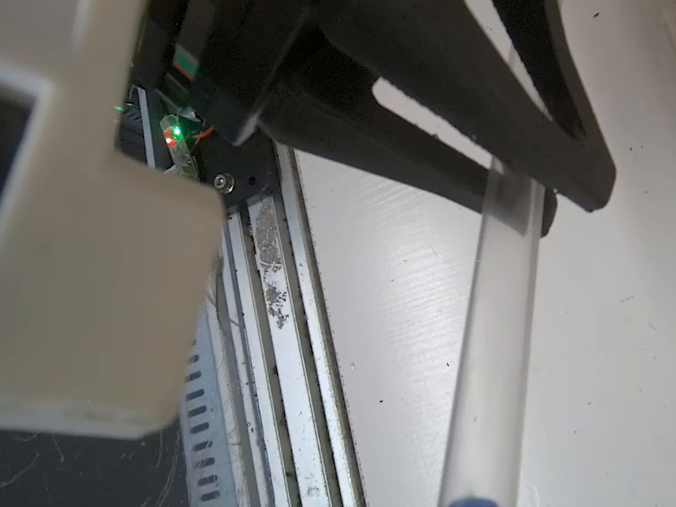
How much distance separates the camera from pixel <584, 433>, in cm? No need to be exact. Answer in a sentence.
The estimated depth of pixel <584, 433> from the camera is 24 cm.

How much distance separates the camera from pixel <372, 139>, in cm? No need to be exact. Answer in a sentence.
The estimated depth of pixel <372, 139> from the camera is 13 cm.

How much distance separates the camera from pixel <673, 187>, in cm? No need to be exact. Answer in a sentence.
The estimated depth of pixel <673, 187> from the camera is 23 cm.

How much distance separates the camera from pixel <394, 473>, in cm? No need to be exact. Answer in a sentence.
The estimated depth of pixel <394, 473> from the camera is 29 cm.

